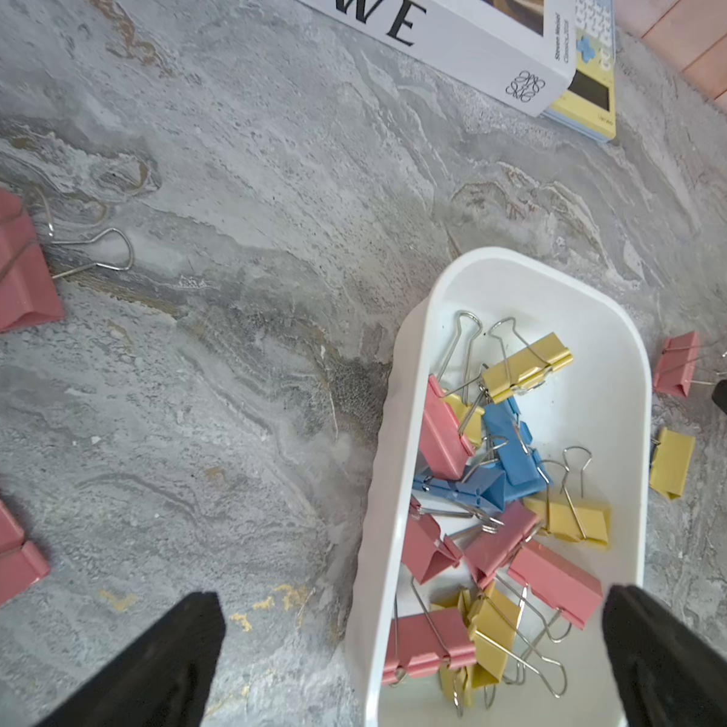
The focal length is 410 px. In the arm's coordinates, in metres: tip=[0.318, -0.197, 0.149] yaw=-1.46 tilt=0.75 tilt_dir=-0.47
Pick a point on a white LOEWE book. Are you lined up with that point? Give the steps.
White LOEWE book: pixel (497, 43)
Going straight down, the gripper lands at: (296, 507)
Error right in the image ≈ 0.107 m
Error up in the image ≈ 0.266 m
Image right, in the arm's axes = (cos(yaw), sin(yaw)) = (cos(-1.46), sin(-1.46)) = (0.111, -0.994)
Image up, in the arm's axes = (-sin(yaw), cos(yaw)) = (0.994, 0.111)
Move = error right × image right + error up × image up = 0.107 × (0.111, -0.994) + 0.266 × (0.994, 0.111) = (0.276, -0.077) m
New position = tip + move = (0.318, -0.197) + (0.276, -0.077) = (0.594, -0.274) m
Length of the move = √(0.276² + (-0.077)²) = 0.287 m
Lined up (within 0.02 m)? 0.287 ≥ 0.02, so no
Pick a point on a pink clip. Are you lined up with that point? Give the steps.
Pink clip: pixel (562, 584)
Going straight down, the gripper lands at: (296, 507)
Error right in the image ≈ 0.151 m
Error up in the image ≈ -0.048 m
Image right, in the arm's axes = (cos(yaw), sin(yaw)) = (cos(-1.46), sin(-1.46)) = (0.111, -0.994)
Image up, in the arm's axes = (-sin(yaw), cos(yaw)) = (0.994, 0.111)
Move = error right × image right + error up × image up = 0.151 × (0.111, -0.994) + (-0.048) × (0.994, 0.111) = (-0.031, -0.155) m
New position = tip + move = (0.318, -0.197) + (-0.031, -0.155) = (0.287, -0.352) m
Length of the move = √((-0.031)² + (-0.155)²) = 0.158 m
Lined up (within 0.02 m)? 0.158 ≥ 0.02, so no
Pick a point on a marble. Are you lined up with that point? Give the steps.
Marble: pixel (295, 168)
Going straight down, the gripper lands at: (296, 507)
Error right in the image ≈ -0.008 m
Error up in the image ≈ 0.176 m
Image right, in the arm's axes = (cos(yaw), sin(yaw)) = (cos(-1.46), sin(-1.46)) = (0.111, -0.994)
Image up, in the arm's axes = (-sin(yaw), cos(yaw)) = (0.994, 0.111)
Move = error right × image right + error up × image up = -0.008 × (0.111, -0.994) + 0.176 × (0.994, 0.111) = (0.174, 0.027) m
New position = tip + move = (0.318, -0.197) + (0.174, 0.027) = (0.492, -0.170) m
Length of the move = √(0.174² + 0.027²) = 0.176 m
Lined up (within 0.02 m)? 0.176 ≥ 0.02, so no
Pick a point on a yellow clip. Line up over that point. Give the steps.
Yellow clip: pixel (675, 445)
Going straight down, the gripper lands at: (296, 507)
Error right in the image ≈ 0.306 m
Error up in the image ≈ 0.026 m
Image right, in the arm's axes = (cos(yaw), sin(yaw)) = (cos(-1.46), sin(-1.46)) = (0.111, -0.994)
Image up, in the arm's axes = (-sin(yaw), cos(yaw)) = (0.994, 0.111)
Move = error right × image right + error up × image up = 0.306 × (0.111, -0.994) + 0.026 × (0.994, 0.111) = (0.060, -0.301) m
New position = tip + move = (0.318, -0.197) + (0.060, -0.301) = (0.378, -0.498) m
Length of the move = √(0.060² + (-0.301)²) = 0.307 m
Lined up before moving (within 0.02 m)? 0.307 ≥ 0.02, so no
